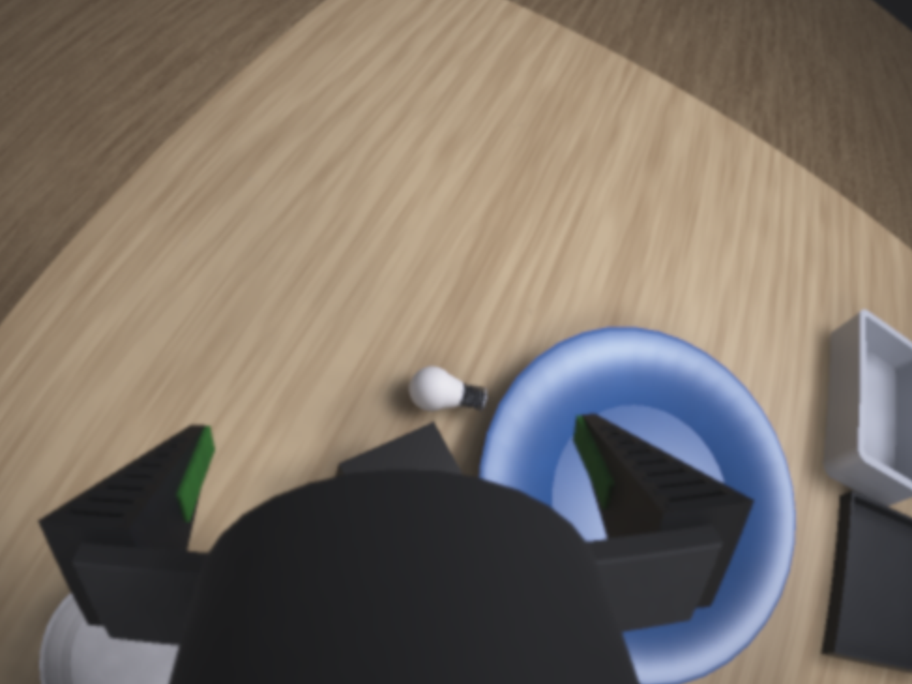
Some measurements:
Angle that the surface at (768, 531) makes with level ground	15°
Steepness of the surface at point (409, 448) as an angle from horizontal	0°
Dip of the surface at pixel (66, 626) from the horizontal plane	81°
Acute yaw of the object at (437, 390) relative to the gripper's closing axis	10°
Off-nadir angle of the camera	30°
